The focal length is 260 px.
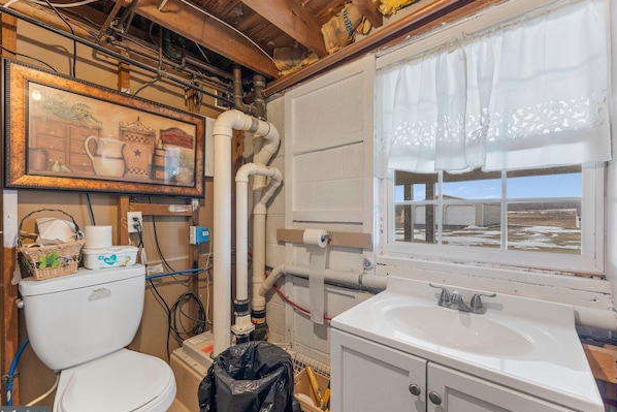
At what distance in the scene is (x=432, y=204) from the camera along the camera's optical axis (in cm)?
139

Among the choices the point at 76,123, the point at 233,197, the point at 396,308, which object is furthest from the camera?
the point at 233,197

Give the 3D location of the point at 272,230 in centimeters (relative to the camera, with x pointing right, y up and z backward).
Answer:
(-27, -19, -203)

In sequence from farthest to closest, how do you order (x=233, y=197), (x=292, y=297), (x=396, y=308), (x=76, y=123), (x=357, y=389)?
(x=233, y=197) > (x=292, y=297) > (x=76, y=123) > (x=396, y=308) > (x=357, y=389)

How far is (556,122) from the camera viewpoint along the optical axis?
974 millimetres

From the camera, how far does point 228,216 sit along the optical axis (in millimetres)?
1670

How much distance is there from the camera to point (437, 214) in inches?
54.0

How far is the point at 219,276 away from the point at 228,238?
244mm

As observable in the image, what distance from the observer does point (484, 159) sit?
44.1 inches

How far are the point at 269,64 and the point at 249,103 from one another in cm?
36

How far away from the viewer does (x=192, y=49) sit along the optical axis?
6.30 feet

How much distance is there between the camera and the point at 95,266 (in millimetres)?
1361

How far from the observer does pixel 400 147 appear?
4.52ft

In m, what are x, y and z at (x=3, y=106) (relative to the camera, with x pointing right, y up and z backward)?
(-1.37, 0.45, -1.19)

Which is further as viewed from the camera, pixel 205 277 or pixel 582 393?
pixel 205 277

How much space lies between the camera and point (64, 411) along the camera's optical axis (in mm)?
955

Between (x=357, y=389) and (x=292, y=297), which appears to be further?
(x=292, y=297)

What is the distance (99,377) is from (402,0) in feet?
7.62

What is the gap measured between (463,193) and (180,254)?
6.04 feet

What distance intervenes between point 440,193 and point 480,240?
291 mm

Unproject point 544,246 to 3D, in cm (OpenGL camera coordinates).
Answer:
(98, -17, -109)

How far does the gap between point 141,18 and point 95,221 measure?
128cm

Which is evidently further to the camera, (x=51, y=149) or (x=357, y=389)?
(x=51, y=149)
